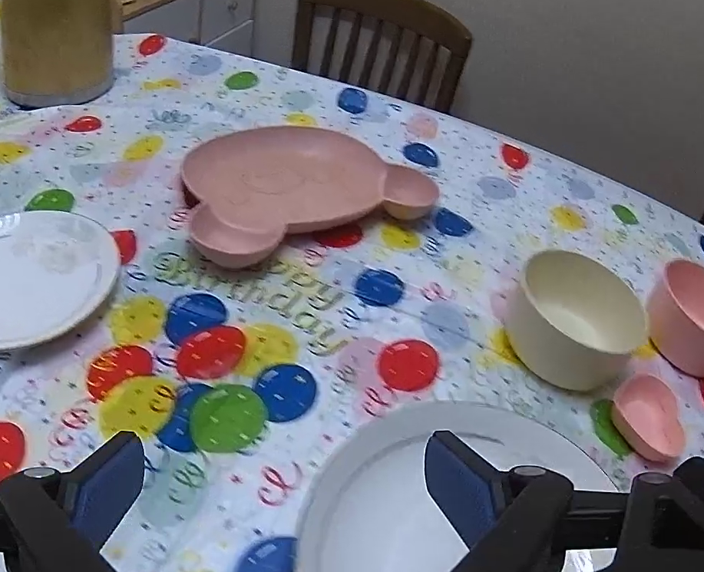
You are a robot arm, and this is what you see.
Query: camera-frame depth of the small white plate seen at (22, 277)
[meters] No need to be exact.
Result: 0.37 meters, roughly.
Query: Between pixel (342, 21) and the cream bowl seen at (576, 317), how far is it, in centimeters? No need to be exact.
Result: Around 108 centimeters.
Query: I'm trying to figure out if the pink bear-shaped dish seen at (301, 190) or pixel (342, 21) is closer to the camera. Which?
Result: That would be the pink bear-shaped dish seen at (301, 190).
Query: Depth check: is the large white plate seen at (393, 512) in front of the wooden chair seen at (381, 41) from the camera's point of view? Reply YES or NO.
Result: YES.
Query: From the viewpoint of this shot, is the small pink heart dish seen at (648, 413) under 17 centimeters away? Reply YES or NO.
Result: NO.
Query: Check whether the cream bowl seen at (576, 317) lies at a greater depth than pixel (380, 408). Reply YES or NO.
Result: YES.
